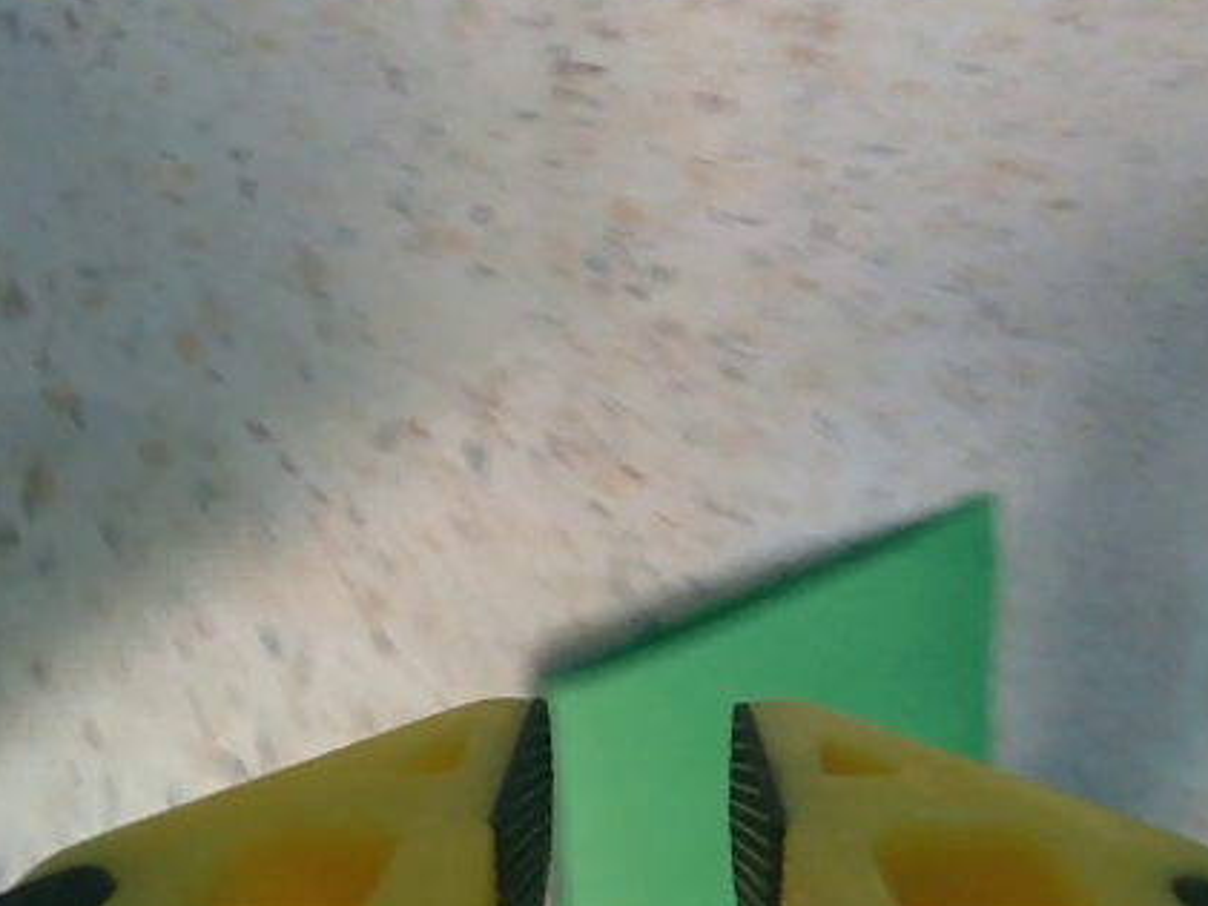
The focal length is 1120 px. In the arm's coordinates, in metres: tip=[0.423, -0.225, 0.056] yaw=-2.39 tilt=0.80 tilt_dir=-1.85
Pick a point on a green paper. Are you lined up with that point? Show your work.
Green paper: pixel (870, 632)
Spot straight below the gripper: (406, 630)
Gap right in the image ≈ 0.081 m
Gap up in the image ≈ -0.019 m
Image right, in the arm's axes = (cos(yaw), sin(yaw)) = (cos(-2.39), sin(-2.39)) = (-0.731, -0.683)
Image up, in the arm's axes = (-sin(yaw), cos(yaw)) = (0.683, -0.731)
Move = gap right * image right + gap up * image up = 0.081 * (-0.731, -0.683) + (-0.019) * (0.683, -0.731) = (-0.072, -0.041) m
Target = tip + move = (0.423, -0.225) + (-0.072, -0.041) = (0.351, -0.266) m
Distance to move = sqrt((-0.072)^2 + (-0.041)^2) = 0.083 m
Lined up (within 0.02 m)? 0.083 >= 0.02, so no
